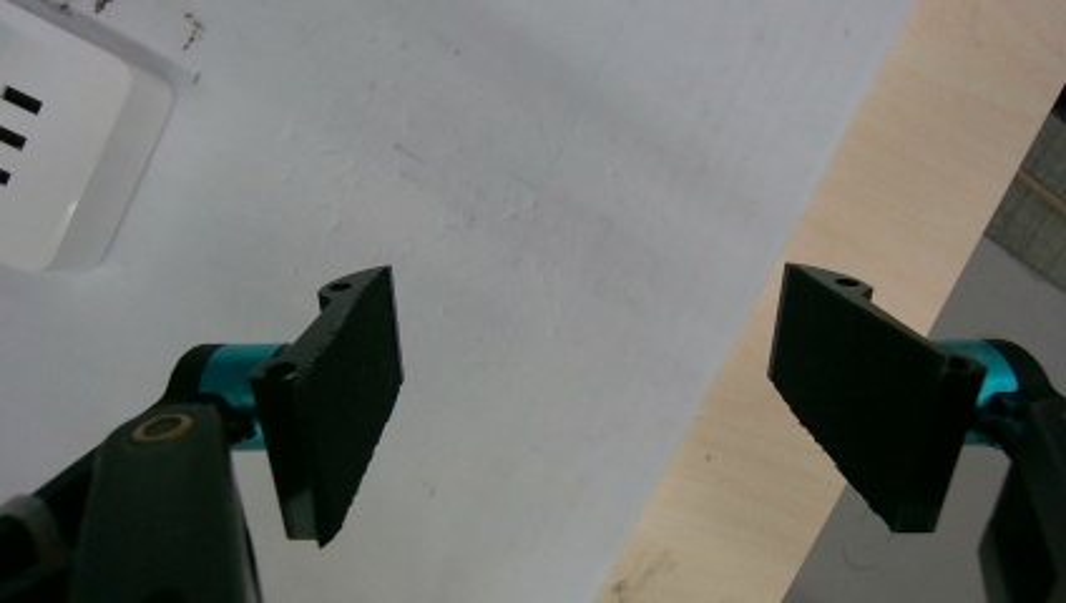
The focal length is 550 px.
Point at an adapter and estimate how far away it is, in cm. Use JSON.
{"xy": [84, 104], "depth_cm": 19.3}
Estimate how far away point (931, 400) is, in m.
0.071
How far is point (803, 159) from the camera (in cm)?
26.4
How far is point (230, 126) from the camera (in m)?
0.228
